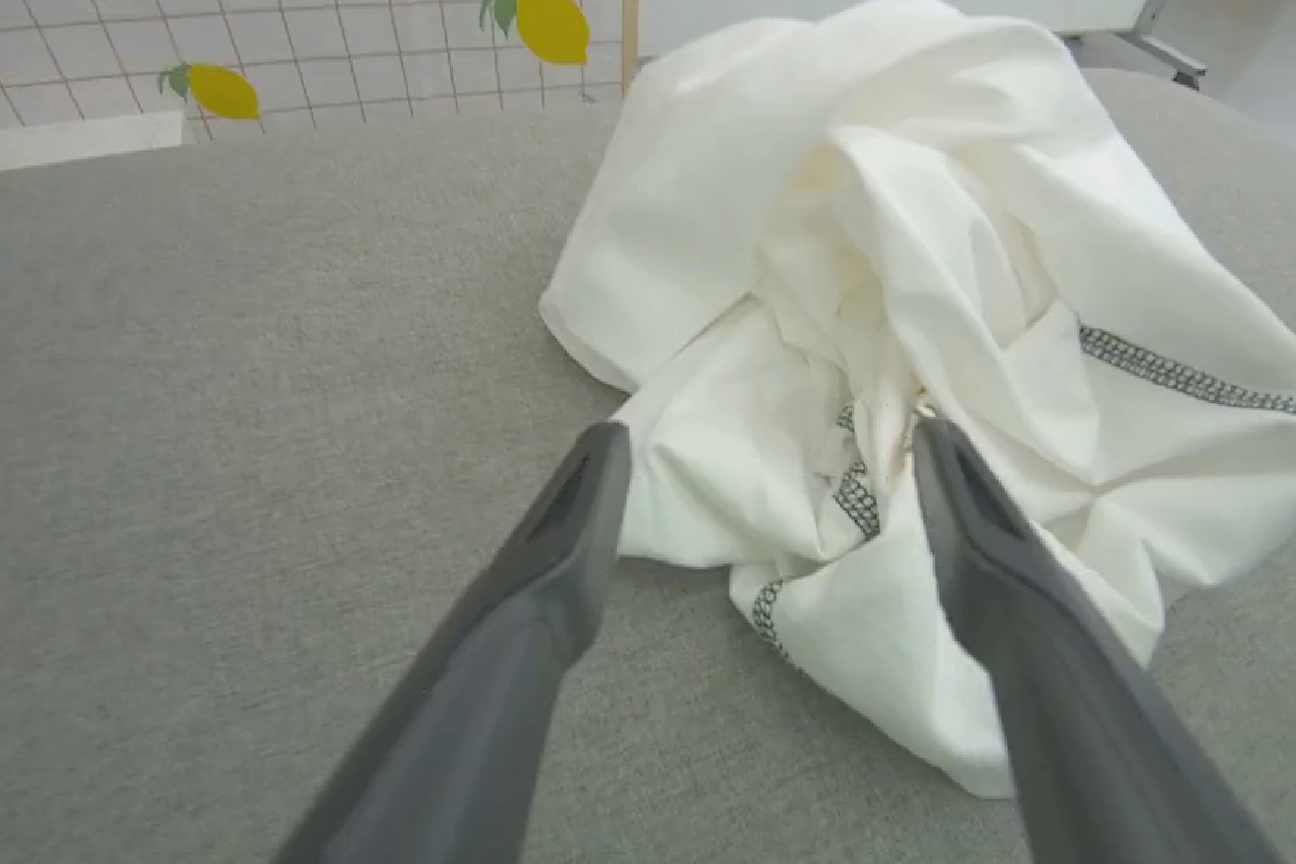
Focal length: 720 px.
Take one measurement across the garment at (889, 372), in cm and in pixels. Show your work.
Actual size ≈ 15.4 cm
Endpoints: (682, 566), (1131, 147)
Size in pixels = √((1131 - 682)² + (566 - 147)²) = 614 px
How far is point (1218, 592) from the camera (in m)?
0.213
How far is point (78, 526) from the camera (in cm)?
16.9
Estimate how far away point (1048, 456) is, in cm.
17.3
